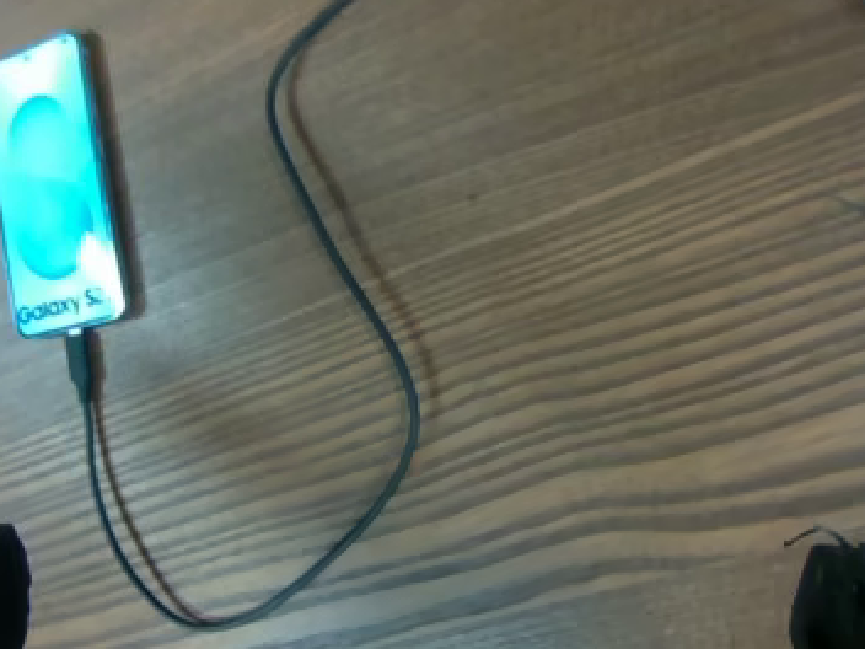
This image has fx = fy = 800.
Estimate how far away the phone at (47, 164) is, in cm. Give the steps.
Physical size ≈ 14.4 cm
Edge pixels: (28, 48), (74, 327)
Size in the image = √((74 − 28)² + (327 − 48)²) = 283 px
Depth = focal length × physical size ÷ size in the image = 800 × 14.4 ÷ 283 = 40.7 cm
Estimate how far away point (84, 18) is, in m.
0.40
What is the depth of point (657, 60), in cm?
31.0
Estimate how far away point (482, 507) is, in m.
0.33
